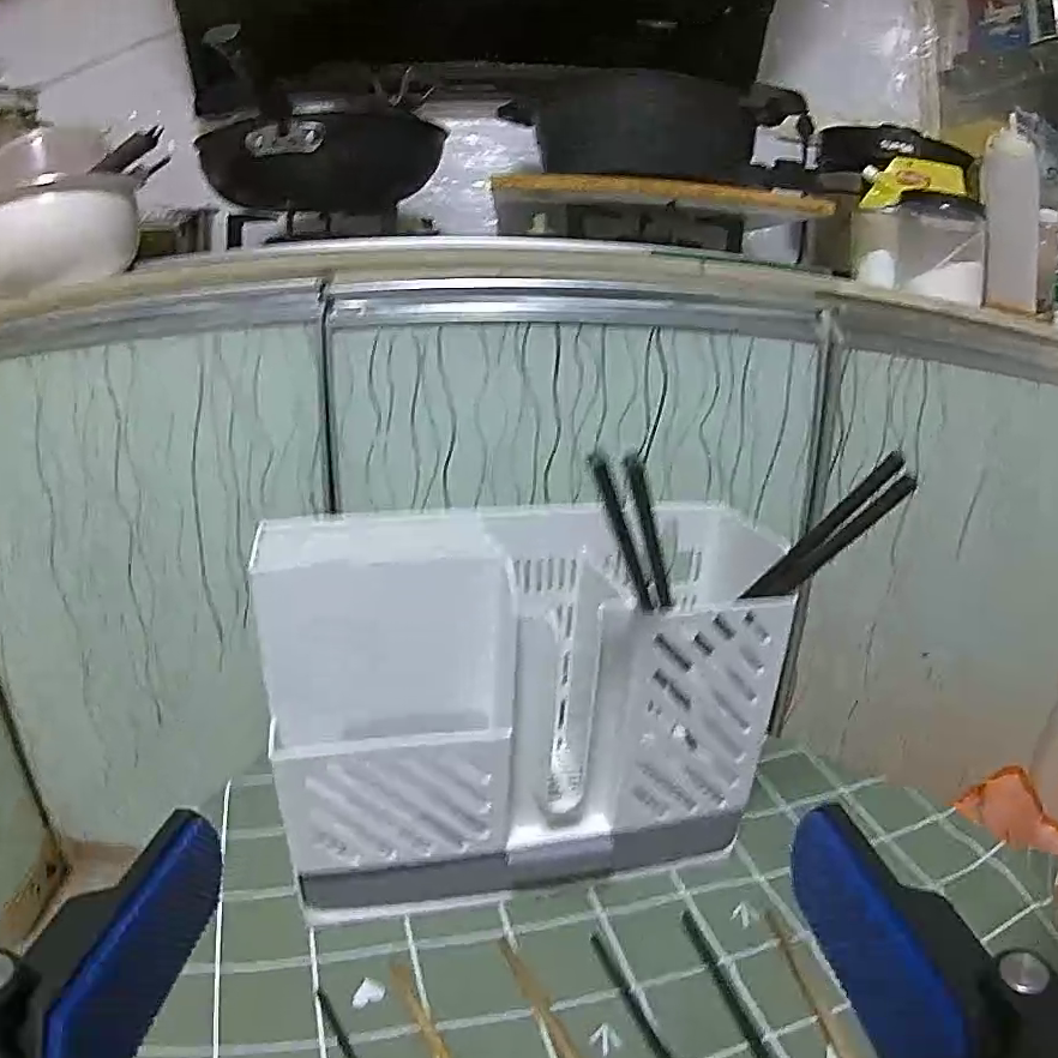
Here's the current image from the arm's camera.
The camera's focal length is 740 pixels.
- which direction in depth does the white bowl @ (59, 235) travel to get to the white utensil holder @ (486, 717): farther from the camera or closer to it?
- Closer.
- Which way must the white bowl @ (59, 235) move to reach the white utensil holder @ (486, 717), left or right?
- Right.
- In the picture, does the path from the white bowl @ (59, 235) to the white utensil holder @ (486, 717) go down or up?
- Down.
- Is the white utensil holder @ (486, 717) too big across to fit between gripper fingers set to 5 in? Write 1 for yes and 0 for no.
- 1
